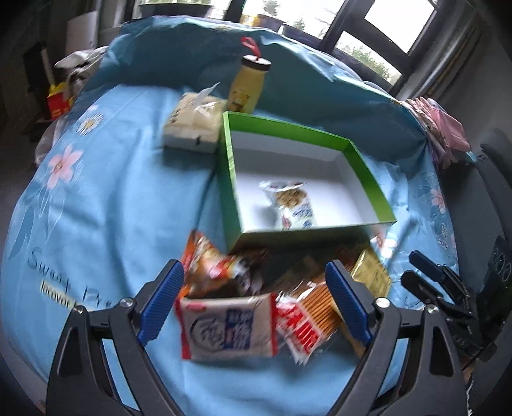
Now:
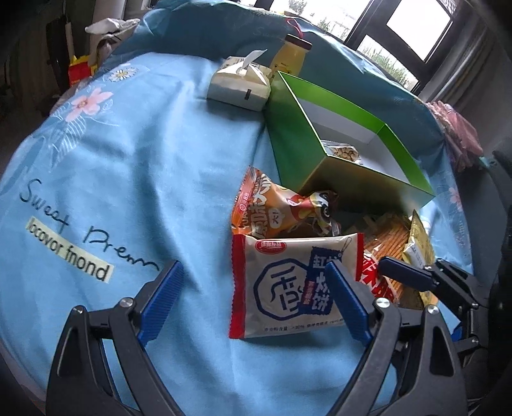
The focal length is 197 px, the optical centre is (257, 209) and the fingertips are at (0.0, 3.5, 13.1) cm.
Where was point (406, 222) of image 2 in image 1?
[354, 257]
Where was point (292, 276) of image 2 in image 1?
[214, 326]
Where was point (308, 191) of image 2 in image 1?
[239, 250]
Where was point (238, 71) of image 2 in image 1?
[188, 118]
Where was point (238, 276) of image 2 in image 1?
[181, 321]
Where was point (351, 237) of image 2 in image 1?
[262, 299]
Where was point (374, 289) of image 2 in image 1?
[295, 331]
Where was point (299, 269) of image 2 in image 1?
[219, 322]
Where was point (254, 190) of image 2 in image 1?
[193, 255]
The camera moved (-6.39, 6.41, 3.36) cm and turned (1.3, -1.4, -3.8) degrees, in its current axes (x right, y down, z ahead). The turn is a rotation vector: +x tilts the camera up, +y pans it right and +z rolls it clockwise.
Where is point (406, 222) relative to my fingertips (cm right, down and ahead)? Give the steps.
Match in image 1: (354, 257)
Lens distortion: too large to triangulate
Depth ≈ 22.2 cm
Right of the camera ≈ 21.4 cm
Down from the camera ≈ 1.9 cm
Offset = (right, down, depth) − fingertips = (21.4, 1.9, 22.2) − (0.0, 3.5, 13.1) = (21.4, -1.6, 9.1) cm
Between the fingers? no
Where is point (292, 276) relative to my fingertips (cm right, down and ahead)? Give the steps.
Match in image 1: (214, 326)
Lens distortion: too large to triangulate
Depth ≈ 11.8 cm
Right of the camera ≈ 2.2 cm
Down from the camera ≈ 4.3 cm
Offset = (right, down, depth) − fingertips = (2.2, 4.3, 11.8) − (0.0, 3.5, 13.1) = (2.2, 0.8, -1.3) cm
Between the fingers? maybe
